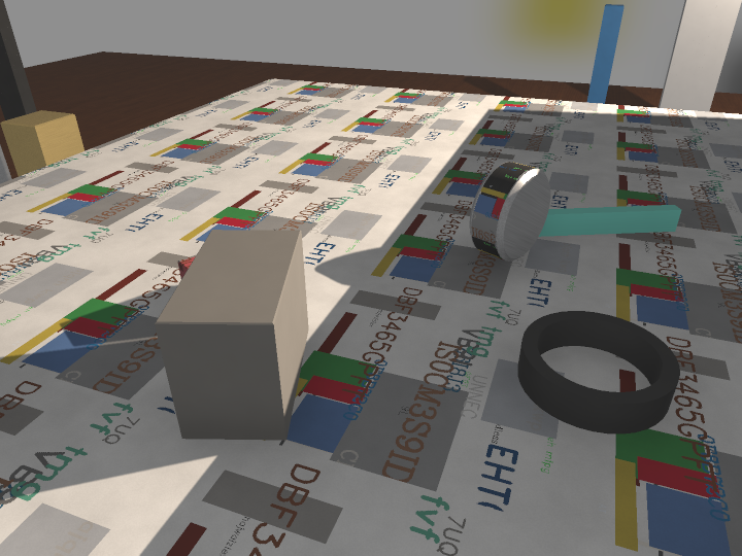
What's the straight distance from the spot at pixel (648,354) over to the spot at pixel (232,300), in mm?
270 mm
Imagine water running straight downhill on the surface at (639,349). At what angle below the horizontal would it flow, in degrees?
90 degrees
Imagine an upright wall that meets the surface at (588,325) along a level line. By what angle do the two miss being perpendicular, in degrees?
90 degrees
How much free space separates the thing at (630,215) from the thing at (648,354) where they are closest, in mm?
168 mm
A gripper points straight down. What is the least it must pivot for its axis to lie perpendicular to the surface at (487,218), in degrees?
79 degrees
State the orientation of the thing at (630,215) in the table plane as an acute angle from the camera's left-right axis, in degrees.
4 degrees
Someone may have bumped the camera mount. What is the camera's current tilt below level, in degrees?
30 degrees
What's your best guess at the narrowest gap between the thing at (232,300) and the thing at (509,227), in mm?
167 mm
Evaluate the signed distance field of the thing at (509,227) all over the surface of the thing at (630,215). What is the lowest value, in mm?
10 mm
